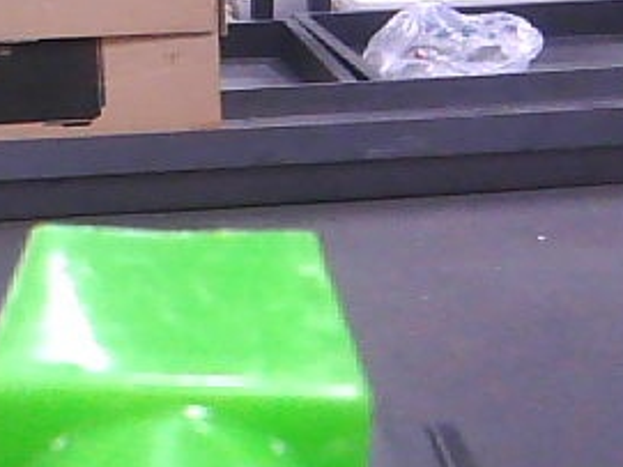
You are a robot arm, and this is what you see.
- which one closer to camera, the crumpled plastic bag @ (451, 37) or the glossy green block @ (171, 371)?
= glossy green block
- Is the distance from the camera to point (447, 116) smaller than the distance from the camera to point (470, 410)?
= No.
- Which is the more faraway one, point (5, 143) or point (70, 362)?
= point (5, 143)
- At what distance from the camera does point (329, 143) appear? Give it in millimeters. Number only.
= 1028
